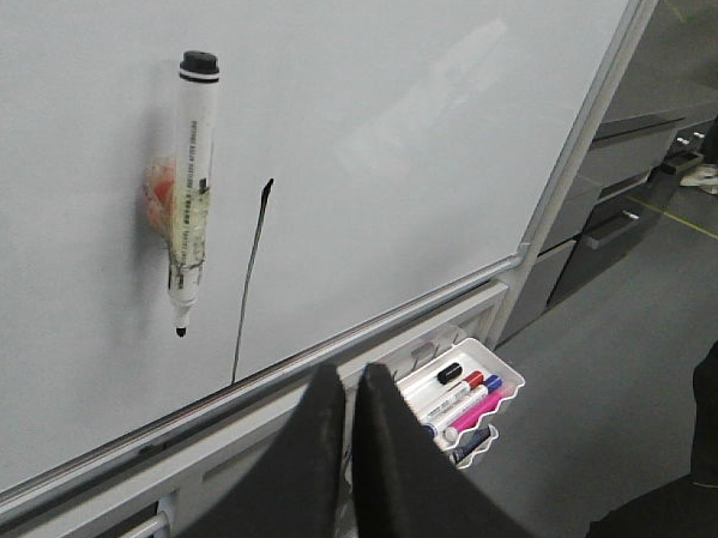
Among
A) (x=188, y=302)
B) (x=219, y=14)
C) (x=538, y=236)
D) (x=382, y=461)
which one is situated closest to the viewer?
(x=382, y=461)

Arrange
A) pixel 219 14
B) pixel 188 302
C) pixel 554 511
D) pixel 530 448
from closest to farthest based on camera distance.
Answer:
pixel 219 14 → pixel 188 302 → pixel 554 511 → pixel 530 448

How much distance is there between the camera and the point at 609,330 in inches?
90.70

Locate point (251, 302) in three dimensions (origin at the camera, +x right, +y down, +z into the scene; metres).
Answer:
(-0.065, 0.020, 0.359)

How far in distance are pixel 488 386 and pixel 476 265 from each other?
6.37 inches

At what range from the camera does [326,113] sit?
1.043 feet

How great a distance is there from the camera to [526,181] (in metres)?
0.594

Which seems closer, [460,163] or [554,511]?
[460,163]

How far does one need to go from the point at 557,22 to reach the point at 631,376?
1878mm

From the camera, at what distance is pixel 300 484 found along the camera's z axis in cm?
7.4

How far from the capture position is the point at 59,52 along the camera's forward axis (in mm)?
201

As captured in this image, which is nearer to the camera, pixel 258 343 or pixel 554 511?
pixel 258 343

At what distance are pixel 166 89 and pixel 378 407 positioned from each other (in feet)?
0.631

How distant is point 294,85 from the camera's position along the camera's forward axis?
0.290 meters

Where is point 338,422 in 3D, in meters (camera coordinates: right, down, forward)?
(-0.003, 0.023, 0.090)

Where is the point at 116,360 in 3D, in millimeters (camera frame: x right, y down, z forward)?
(-122, 45, 300)

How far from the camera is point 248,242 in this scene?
32.7 cm

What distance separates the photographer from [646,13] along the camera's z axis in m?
0.554

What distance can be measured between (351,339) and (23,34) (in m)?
0.336

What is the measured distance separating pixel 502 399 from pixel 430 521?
0.633 metres

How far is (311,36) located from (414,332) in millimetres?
361

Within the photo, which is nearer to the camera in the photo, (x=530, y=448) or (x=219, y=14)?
(x=219, y=14)

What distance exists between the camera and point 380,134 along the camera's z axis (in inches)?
14.41
